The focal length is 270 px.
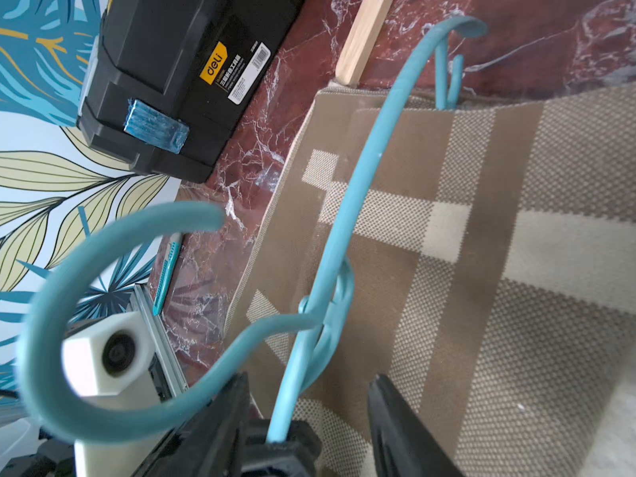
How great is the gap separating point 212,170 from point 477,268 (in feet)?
1.43

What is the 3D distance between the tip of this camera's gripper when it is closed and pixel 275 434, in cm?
4.4

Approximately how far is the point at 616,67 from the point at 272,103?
1.100ft

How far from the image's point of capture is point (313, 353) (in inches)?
5.07

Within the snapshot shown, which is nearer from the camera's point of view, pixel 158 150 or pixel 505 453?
pixel 505 453

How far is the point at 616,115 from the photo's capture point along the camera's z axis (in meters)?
0.13

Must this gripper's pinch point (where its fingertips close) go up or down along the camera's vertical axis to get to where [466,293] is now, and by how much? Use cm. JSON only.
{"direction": "up", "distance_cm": 2.1}

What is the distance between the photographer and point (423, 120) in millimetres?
191

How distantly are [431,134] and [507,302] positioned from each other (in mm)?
107

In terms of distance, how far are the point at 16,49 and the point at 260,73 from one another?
1.263ft

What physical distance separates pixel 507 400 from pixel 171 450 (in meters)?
0.17

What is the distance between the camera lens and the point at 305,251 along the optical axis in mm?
251

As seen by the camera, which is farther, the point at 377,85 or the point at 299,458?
the point at 377,85

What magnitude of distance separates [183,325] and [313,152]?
35.1 centimetres

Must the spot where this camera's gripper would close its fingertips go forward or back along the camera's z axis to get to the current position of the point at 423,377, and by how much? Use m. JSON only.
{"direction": "forward", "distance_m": 0.065}

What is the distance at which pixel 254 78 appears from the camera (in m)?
0.39

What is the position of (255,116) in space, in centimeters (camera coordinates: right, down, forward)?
(-9.7, -17.5, 40.3)

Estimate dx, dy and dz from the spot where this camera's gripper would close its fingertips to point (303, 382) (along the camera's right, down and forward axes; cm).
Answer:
(-0.4, 1.4, 3.2)

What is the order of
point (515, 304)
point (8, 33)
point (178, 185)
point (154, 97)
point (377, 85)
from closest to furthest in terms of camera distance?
point (515, 304)
point (377, 85)
point (154, 97)
point (8, 33)
point (178, 185)

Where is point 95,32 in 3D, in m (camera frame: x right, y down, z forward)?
(-0.386, -0.332, 0.441)

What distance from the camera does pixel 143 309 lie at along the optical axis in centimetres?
56.5

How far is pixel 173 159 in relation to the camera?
0.41 m

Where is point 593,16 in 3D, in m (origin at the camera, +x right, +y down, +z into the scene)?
(0.165, -0.124, 0.166)

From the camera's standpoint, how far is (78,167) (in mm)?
489

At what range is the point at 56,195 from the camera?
48.1 cm

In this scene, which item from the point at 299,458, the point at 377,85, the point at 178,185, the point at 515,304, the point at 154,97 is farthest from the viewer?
the point at 178,185

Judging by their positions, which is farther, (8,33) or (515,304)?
(8,33)
